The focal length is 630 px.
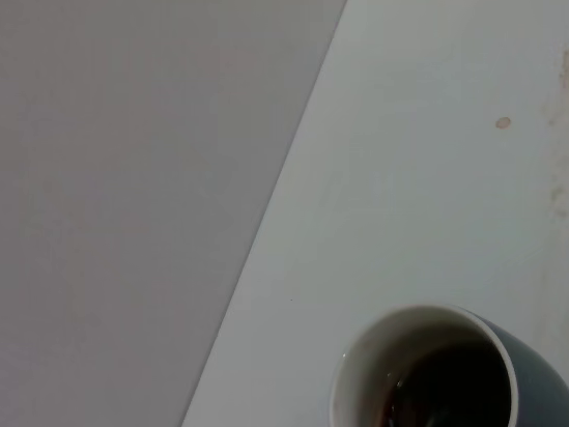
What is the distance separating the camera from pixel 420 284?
37.2 cm

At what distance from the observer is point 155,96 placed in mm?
398

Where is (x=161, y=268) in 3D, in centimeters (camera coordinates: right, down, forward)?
(-8.0, 3.6, 41.0)

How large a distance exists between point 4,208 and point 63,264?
47 mm

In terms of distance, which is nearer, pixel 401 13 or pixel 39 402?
pixel 39 402

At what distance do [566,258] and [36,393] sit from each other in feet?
0.95

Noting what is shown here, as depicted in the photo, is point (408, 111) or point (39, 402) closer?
point (39, 402)

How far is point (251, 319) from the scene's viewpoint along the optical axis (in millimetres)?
441

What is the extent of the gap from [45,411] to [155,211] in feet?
0.44

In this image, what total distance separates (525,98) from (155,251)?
9.79 inches

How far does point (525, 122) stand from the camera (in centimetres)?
38.3

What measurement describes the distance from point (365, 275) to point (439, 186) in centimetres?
7.3

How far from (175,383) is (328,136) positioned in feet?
0.70

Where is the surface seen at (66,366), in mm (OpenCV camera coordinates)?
(-124, 87, 359)

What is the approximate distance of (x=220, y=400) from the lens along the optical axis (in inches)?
16.65

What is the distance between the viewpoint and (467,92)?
421 mm

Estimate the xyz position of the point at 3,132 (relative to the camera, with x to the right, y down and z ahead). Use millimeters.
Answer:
(-142, -41, 321)

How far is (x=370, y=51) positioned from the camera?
0.50 meters

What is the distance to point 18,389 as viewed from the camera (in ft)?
1.10

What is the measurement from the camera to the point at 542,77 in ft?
1.28
